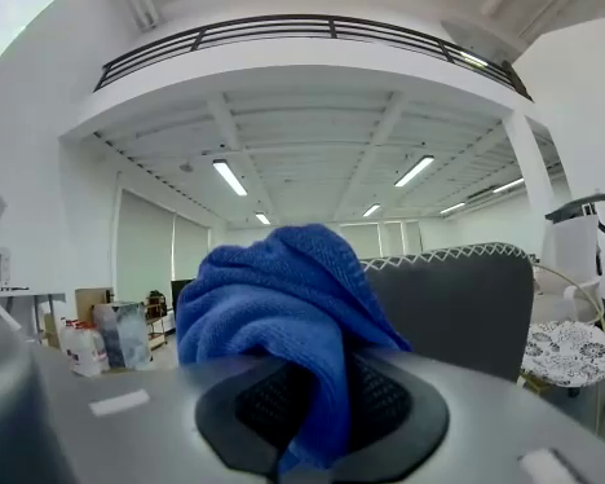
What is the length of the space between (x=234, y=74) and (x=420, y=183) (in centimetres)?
435.3

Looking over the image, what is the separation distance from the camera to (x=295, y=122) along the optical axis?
223.5 centimetres

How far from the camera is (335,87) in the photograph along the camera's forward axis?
1.688m

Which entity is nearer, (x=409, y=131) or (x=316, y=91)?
(x=316, y=91)

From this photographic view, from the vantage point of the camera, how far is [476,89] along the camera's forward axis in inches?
48.76

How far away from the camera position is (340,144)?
2668mm

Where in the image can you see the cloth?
(287,306)

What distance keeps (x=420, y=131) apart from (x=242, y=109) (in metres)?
2.379

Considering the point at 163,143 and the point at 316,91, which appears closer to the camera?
the point at 316,91

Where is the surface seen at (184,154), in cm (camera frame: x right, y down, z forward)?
(-183.5, -132.4, 269.3)

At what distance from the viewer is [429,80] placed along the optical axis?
1.244 metres

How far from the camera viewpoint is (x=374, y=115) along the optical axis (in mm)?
2074

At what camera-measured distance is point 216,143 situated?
2.532 meters

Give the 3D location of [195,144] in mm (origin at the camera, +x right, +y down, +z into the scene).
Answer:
(-1530, -1366, 2489)

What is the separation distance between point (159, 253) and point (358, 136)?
435.2 cm

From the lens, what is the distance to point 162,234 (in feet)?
12.652

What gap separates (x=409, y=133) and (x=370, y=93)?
1035 millimetres

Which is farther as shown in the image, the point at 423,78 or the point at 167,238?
the point at 167,238
